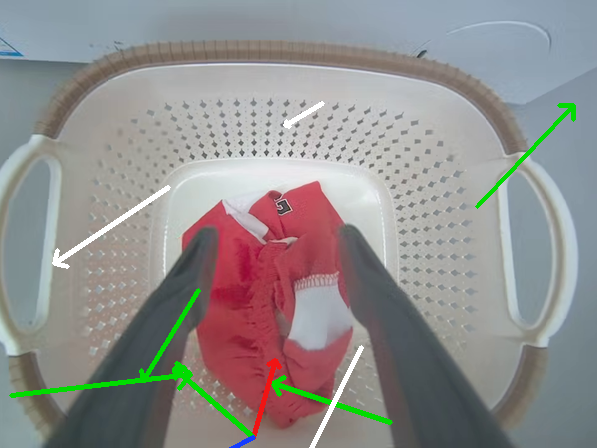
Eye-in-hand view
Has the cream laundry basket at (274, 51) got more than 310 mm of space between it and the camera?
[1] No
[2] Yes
[1] No
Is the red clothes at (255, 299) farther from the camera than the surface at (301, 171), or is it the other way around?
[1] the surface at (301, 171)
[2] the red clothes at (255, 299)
[1] the surface at (301, 171)
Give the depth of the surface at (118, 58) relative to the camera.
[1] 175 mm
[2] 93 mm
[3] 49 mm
[1] 175 mm
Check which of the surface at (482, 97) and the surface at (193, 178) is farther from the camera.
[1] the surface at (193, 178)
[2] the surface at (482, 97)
[1] the surface at (193, 178)
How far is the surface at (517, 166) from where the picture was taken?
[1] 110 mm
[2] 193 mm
[2] 193 mm
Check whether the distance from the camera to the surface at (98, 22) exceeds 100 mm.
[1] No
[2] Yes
[2] Yes
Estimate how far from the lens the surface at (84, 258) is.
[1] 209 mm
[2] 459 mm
[1] 209 mm
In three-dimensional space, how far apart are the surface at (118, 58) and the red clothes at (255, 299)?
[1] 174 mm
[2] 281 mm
[1] 174 mm
